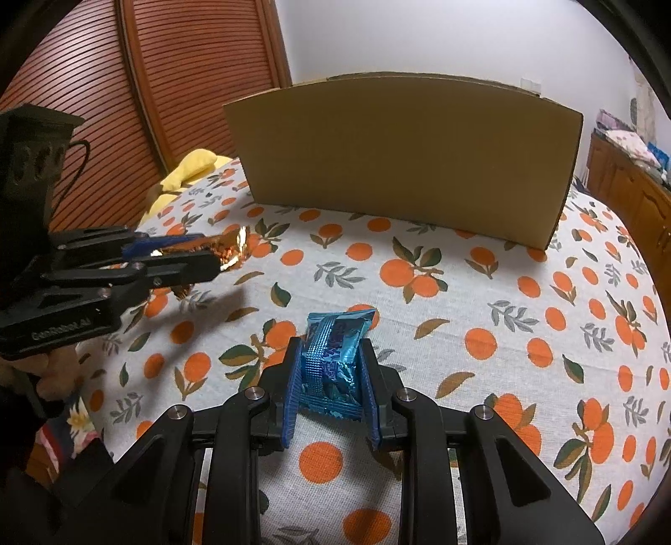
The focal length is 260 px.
Prompt: What is the depth value of the surface at (349, 335), in metres?
Response: 0.115

Prompt: What's the 3D distance the surface at (149, 105) to the surface at (125, 190), in metres?
Response: 0.287

Prompt: Who's farther from the camera here, the surface at (170, 411) or the surface at (198, 89)?
Response: surface at (198, 89)

Prompt: need distance the surface at (349, 335) to the surface at (198, 89)
(Unit: metres)
Response: 1.016

Prompt: Give me the range from the camera to the surface at (125, 190). (Unit: metres)
Response: 0.594

Prompt: Guess how far the surface at (149, 105) is from the lens. (Unit: metres)
Response: 0.521

